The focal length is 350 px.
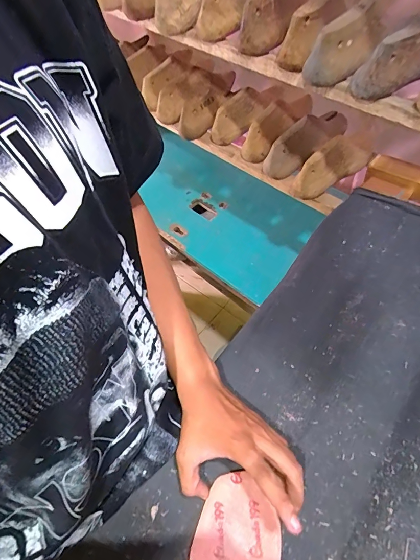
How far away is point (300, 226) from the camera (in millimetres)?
964

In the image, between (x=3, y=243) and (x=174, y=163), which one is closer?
(x=3, y=243)

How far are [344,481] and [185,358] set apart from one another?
221mm

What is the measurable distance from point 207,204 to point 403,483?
80.9 centimetres

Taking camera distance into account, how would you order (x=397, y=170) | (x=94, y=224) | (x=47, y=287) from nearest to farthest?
(x=47, y=287)
(x=94, y=224)
(x=397, y=170)

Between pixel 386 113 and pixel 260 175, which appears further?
pixel 260 175

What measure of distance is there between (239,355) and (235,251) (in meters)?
0.489

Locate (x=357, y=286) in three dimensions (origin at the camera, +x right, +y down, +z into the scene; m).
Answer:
(0.218, 0.009, 0.512)

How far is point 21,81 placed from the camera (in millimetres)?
178

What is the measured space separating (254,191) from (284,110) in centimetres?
32.0

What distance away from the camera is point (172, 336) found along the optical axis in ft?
1.308

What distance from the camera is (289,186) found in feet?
2.202

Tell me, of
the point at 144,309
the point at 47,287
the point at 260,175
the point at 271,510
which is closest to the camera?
the point at 47,287

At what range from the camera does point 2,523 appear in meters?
0.266

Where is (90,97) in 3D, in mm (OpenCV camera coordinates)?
(-77, -117, 222)

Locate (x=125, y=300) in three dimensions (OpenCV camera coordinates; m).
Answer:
(-0.072, 0.018, 0.294)

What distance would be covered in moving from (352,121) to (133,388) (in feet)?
2.945

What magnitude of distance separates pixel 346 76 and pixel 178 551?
24.69 inches

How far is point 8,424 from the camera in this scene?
0.220m

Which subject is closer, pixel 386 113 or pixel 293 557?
pixel 293 557

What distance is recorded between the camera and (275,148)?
2.142 feet

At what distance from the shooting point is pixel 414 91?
0.482 meters

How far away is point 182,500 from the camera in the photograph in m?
0.383
